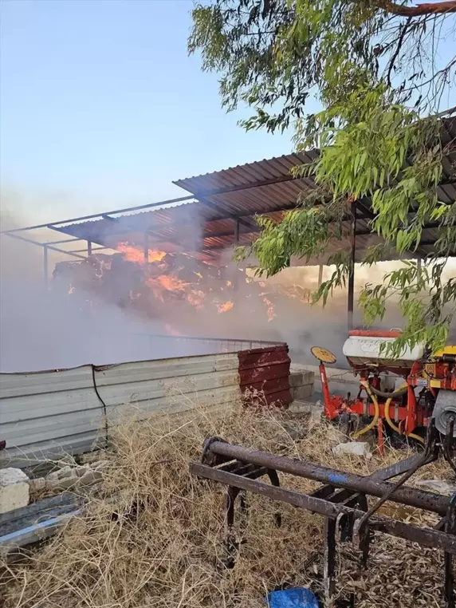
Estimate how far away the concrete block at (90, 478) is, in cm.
332.8
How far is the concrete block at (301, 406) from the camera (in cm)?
646.9
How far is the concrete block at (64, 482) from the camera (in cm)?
328.3
